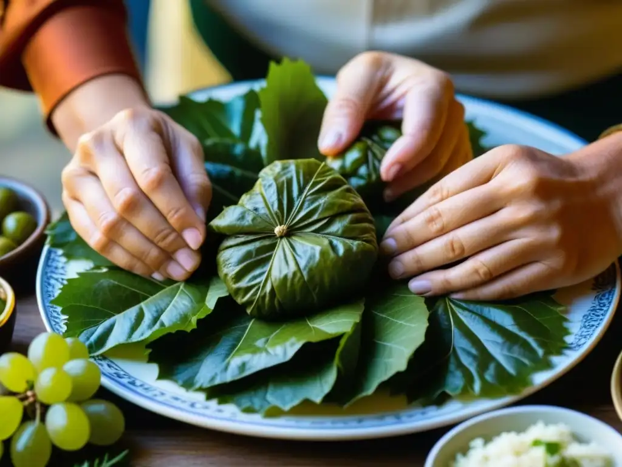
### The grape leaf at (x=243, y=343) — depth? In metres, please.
0.494

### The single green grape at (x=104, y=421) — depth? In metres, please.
0.461

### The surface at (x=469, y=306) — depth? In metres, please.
0.513

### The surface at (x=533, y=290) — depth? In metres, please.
0.516

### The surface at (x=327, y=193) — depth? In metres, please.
0.518

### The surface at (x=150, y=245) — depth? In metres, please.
0.529

